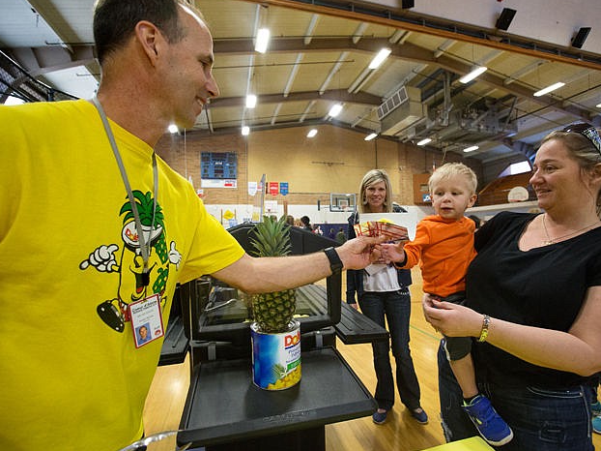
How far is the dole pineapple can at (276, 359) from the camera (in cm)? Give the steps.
Edges: (291, 321), (291, 387)
Actual size ≈ 20.5 cm
Size in the image = 387 - 321 = 66 px
Focal length ≈ 320 px
Depth = focal length · actual size / size in the image = 320 · 20.5 / 66 = 99.4 cm
